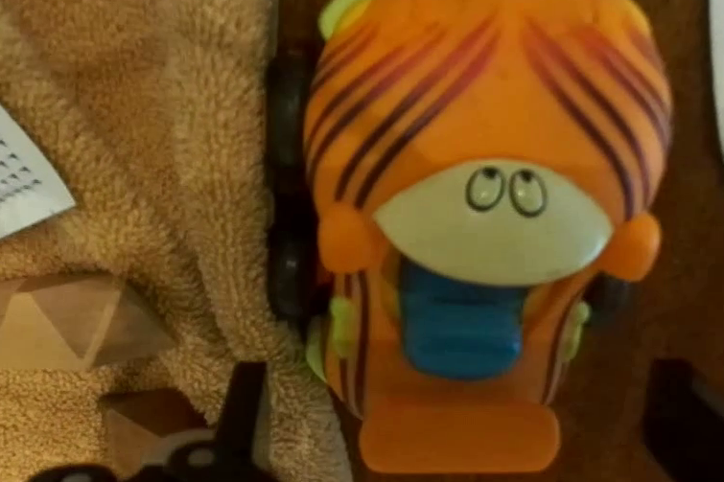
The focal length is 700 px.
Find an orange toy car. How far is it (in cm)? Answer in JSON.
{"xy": [475, 125], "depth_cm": 13.4}
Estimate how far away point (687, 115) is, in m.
0.194
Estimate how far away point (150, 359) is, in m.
0.216
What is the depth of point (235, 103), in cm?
16.1
